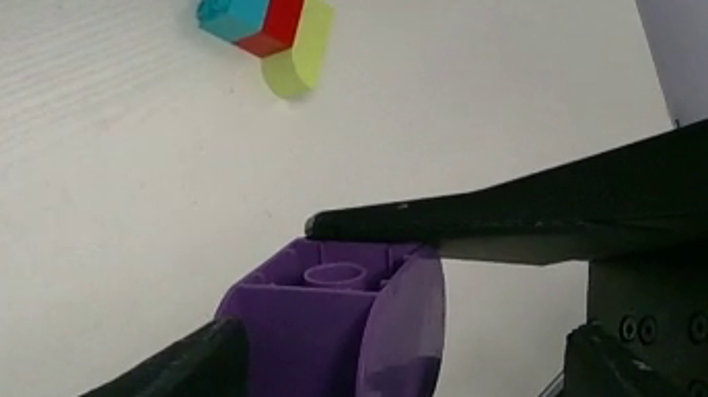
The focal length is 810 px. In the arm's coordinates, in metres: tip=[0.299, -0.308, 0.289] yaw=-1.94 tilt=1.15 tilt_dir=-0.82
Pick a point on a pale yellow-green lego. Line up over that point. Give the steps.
Pale yellow-green lego: at (293, 70)
Spot straight below the gripper: (386, 338)
Gap right in the image ≈ 0.129 m, after correcting for the viewing angle (in raw pixels, the point is left of the landing spot)
Gap up in the image ≈ 0.128 m
Image right, in the arm's axes = (cos(yaw), sin(yaw)) = (cos(-1.94), sin(-1.94)) = (-0.361, -0.933)
Image up, in the arm's axes = (-sin(yaw), cos(yaw)) = (0.933, -0.361)
Move = gap right × image right + gap up × image up = 0.129 × (-0.361, -0.933) + 0.128 × (0.933, -0.361) = (0.073, -0.167) m
New position = tip + move = (0.299, -0.308) + (0.073, -0.167) = (0.372, -0.475) m
Distance to move = √(0.073² + (-0.167)²) = 0.182 m
Lined up before moving (within 0.02 m)? 0.182 ≥ 0.02, so no
